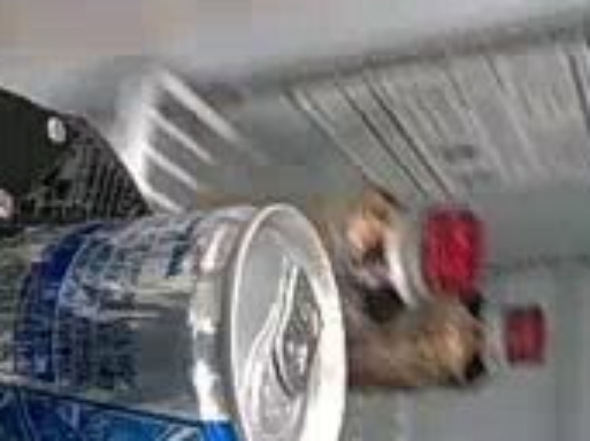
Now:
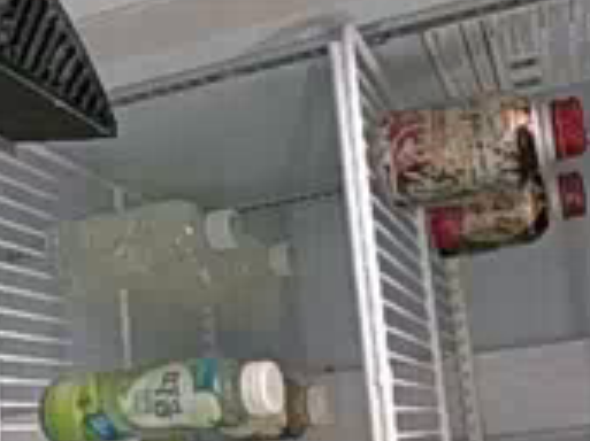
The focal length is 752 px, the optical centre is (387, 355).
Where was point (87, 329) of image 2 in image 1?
out of view
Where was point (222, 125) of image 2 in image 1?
hidden
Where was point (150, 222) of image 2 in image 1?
out of view
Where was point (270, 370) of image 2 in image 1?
out of view
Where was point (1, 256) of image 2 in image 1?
out of view
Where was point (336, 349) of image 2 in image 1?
out of view
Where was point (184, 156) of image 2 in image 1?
hidden
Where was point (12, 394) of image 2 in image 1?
out of view
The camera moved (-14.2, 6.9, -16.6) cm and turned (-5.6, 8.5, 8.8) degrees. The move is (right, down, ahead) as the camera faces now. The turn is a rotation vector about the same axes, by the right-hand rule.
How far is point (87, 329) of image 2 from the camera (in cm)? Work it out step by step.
Same point in image 1: out of view, so can't triangulate
Depth ≈ 66.5 cm
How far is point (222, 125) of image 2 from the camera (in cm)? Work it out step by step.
Same point in image 1: hidden, so can't triangulate
Depth ≈ 60.8 cm
